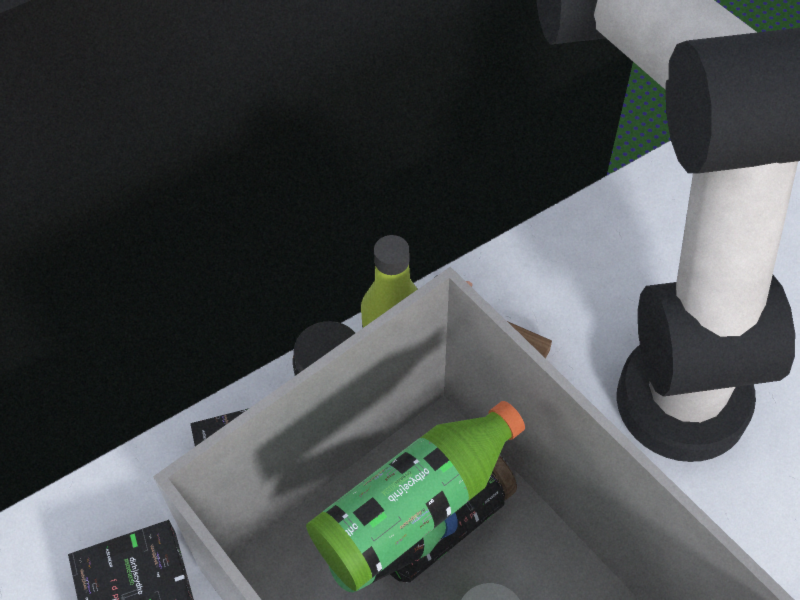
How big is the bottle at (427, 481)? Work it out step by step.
Actual size ~ 19.3 cm
Endpoints: (326, 561), (516, 411)
Size in pixels = sqrt((516 - 326)**2 + (561 - 411)**2) = 242 px
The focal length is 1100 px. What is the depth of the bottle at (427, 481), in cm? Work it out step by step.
Depth = focal length * actual size / size in pixels = 1100 * 19.3 / 242 = 87.7 cm
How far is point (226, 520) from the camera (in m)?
0.966
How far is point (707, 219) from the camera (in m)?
0.879
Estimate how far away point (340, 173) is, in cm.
133.3
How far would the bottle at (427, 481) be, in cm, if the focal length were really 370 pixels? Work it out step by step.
Depth = focal length * actual size / size in pixels = 370 * 19.3 / 242 = 29.5 cm
